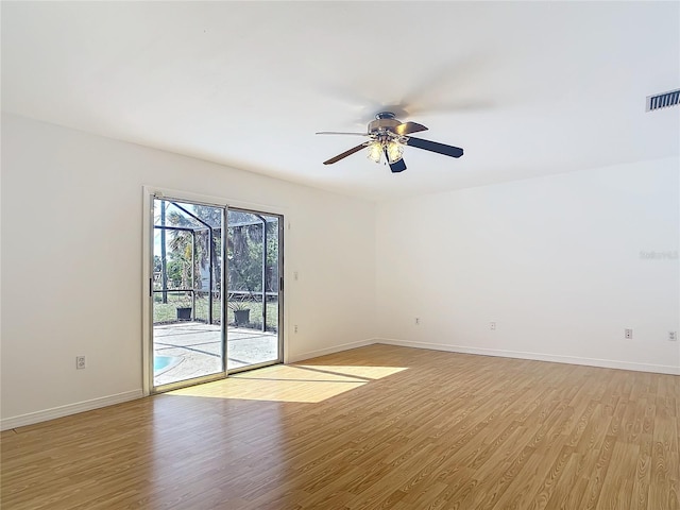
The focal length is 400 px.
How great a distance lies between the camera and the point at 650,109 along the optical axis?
3.27m

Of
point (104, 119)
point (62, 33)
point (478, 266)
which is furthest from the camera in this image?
point (478, 266)

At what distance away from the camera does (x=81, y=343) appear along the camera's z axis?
12.0 feet

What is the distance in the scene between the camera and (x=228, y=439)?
9.79 feet

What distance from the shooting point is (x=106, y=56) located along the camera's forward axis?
8.01ft

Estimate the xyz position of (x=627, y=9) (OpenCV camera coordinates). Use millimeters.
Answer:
(1463, -1252, 2051)

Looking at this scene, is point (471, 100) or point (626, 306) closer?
point (471, 100)

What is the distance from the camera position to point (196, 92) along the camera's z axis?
9.58ft

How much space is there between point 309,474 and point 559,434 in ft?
6.32

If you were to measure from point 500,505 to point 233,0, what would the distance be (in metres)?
2.91

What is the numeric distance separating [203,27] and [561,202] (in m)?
5.02

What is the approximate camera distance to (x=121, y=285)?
12.9 ft

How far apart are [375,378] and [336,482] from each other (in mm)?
2418

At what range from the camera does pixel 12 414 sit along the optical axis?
323cm

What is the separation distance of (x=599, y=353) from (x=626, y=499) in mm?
3509

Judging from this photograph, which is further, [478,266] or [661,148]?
[478,266]

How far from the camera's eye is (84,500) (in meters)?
2.18

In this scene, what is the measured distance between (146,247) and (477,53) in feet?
11.4

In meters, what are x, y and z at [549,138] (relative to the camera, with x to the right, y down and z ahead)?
(2.09, -1.16, 4.02)

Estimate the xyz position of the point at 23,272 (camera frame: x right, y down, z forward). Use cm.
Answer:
(-262, 15, 334)

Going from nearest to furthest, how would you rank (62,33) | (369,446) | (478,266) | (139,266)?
1. (62,33)
2. (369,446)
3. (139,266)
4. (478,266)

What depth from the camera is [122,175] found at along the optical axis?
3.98m

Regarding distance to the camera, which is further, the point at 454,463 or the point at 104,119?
the point at 104,119
